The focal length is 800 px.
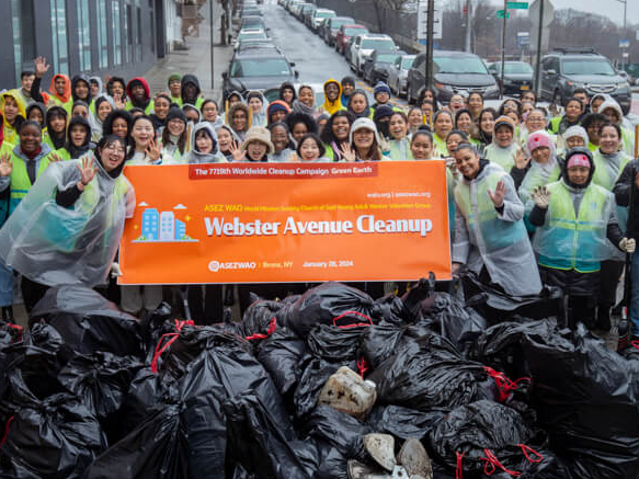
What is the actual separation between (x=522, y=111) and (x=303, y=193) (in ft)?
17.3

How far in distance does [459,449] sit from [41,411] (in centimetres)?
222

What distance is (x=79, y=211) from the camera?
19.8 ft

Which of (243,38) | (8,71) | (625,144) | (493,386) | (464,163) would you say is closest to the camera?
(493,386)

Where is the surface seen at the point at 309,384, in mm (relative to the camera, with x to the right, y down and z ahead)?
(-58, 835, 4651)

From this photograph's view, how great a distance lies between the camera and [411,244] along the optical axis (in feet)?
20.8

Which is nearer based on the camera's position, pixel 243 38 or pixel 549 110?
pixel 549 110

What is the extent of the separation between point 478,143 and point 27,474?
6295 millimetres

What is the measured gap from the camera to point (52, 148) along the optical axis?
22.4 ft

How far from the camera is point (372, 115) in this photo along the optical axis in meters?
9.76

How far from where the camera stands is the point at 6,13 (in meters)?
14.5

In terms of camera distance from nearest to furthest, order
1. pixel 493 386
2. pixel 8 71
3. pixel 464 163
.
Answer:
pixel 493 386
pixel 464 163
pixel 8 71

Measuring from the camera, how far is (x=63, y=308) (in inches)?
201

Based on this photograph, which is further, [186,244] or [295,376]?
[186,244]

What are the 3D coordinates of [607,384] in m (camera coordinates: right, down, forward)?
(1.48, 0.74, 4.16)

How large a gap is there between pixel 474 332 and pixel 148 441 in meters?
2.26

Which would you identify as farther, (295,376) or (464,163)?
(464,163)

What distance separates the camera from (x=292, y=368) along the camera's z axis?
480 centimetres

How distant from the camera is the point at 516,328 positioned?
4.73m

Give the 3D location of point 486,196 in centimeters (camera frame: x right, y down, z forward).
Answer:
(129, -33, 621)

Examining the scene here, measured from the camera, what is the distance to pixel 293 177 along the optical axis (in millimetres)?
6320

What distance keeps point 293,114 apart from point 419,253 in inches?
113

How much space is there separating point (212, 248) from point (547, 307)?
2.56 meters
